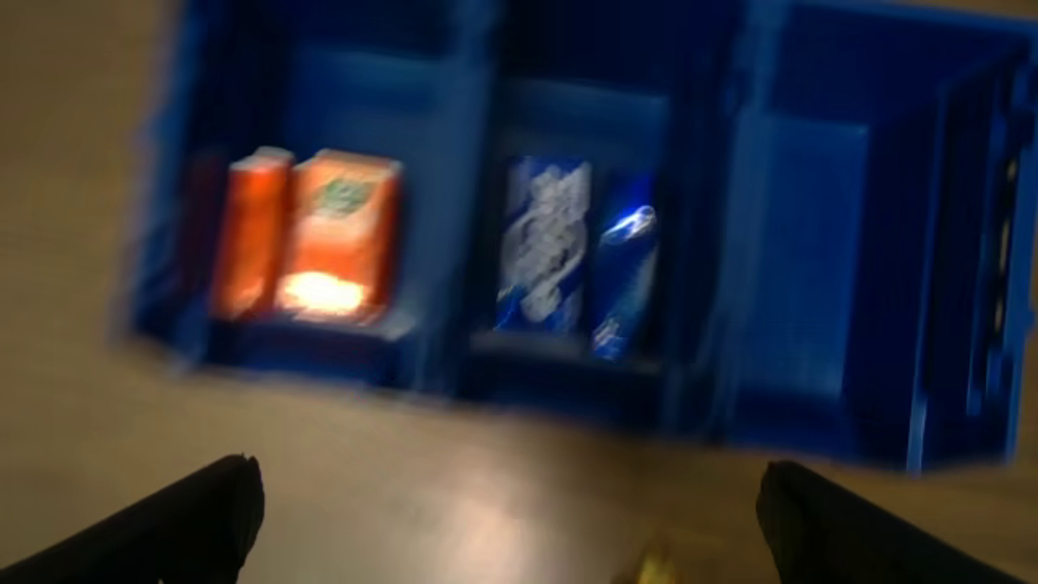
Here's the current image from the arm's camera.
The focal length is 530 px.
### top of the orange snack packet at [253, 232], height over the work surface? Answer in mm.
48

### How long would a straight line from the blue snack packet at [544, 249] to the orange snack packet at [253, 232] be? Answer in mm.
117

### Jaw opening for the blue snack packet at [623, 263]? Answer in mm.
27

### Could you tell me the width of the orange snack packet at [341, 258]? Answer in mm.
41

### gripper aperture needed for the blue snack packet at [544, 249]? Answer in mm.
36

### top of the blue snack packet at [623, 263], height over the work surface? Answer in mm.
34

